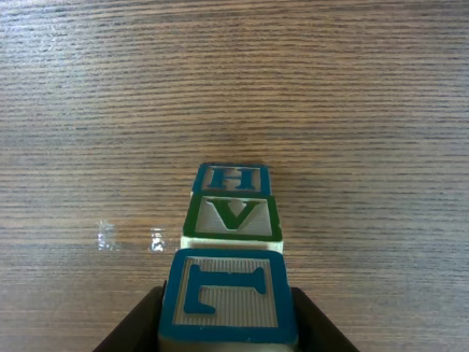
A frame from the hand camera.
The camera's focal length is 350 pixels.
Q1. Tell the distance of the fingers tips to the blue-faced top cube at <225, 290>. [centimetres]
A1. From the fingertips, the distance to the blue-faced top cube at <225, 290> comes to 1.5 centimetres.

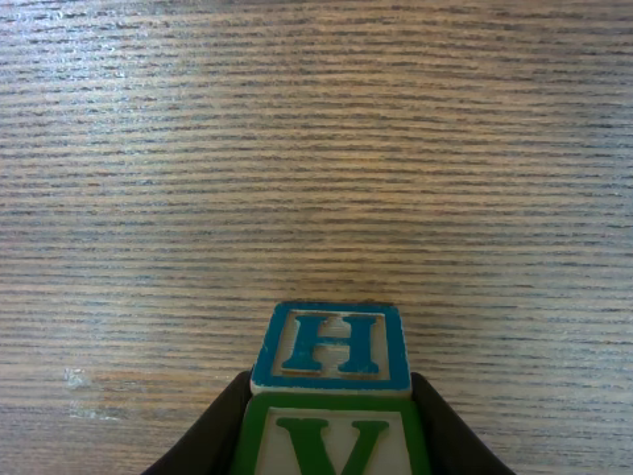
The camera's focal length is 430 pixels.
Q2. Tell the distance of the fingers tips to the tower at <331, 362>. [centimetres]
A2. From the fingertips, the distance to the tower at <331, 362> comes to 1.5 centimetres.

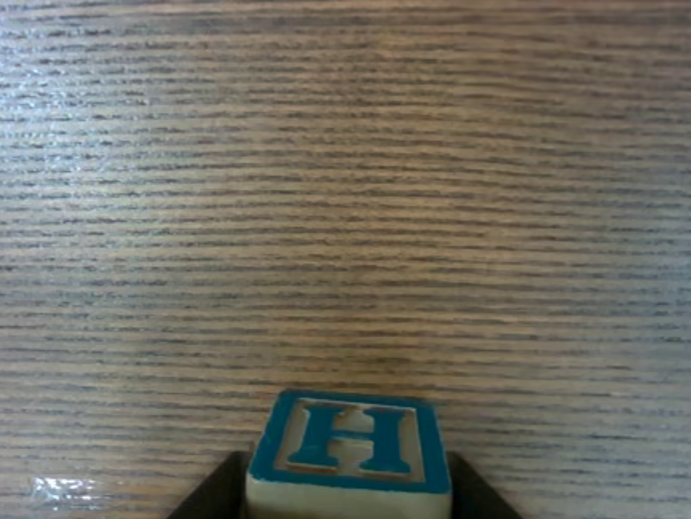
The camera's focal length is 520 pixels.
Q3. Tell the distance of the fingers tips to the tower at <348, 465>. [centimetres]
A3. From the fingertips, the distance to the tower at <348, 465> comes to 1.9 centimetres.

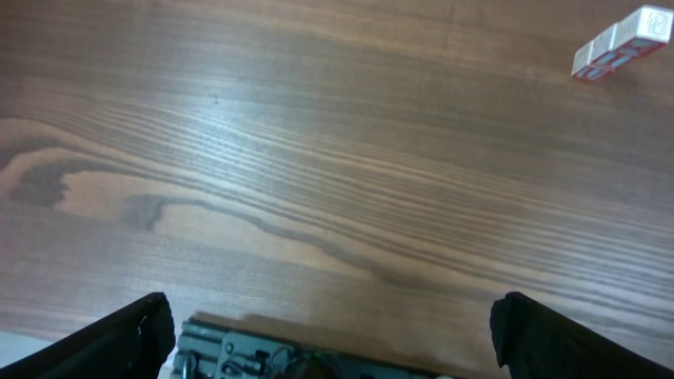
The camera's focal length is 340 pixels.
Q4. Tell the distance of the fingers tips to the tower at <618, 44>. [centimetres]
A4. From the fingertips, the distance to the tower at <618, 44> comes to 41.3 centimetres.

